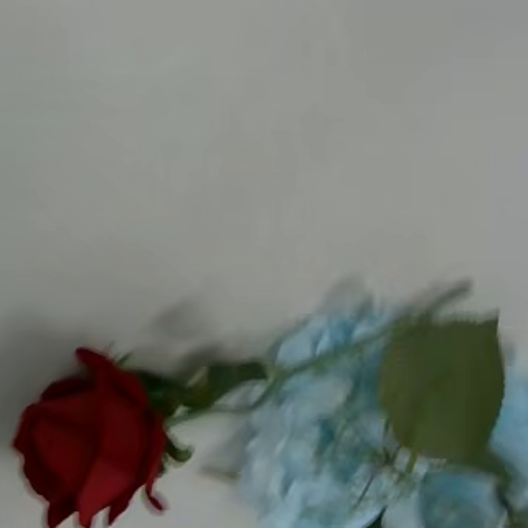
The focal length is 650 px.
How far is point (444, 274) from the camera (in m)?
0.43
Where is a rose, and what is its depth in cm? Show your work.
Pixel: (91, 443)
Edges: (67, 378), (119, 514)
Apparent size = √((119 − 67)² + (514 − 378)²) = 146 px
Actual size ≈ 7.1 cm
Depth = focal length × actual size / apparent size = 650 × 7.1 / 146 = 31.6 cm
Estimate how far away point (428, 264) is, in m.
0.42
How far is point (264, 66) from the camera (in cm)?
29.3
